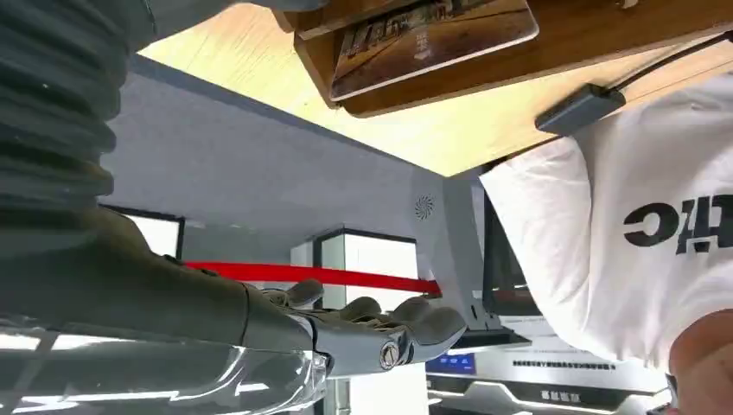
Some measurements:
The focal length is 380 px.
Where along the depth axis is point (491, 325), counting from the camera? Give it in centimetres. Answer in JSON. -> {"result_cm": 126.2}
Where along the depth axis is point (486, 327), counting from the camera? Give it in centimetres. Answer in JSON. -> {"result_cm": 125.1}
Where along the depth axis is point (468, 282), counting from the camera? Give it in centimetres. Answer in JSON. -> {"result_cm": 127.5}
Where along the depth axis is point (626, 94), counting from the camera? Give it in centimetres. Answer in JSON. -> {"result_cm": 39.2}
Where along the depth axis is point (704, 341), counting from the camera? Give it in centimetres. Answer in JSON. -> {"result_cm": 50.7}
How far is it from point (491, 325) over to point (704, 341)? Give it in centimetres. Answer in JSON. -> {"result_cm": 78.5}
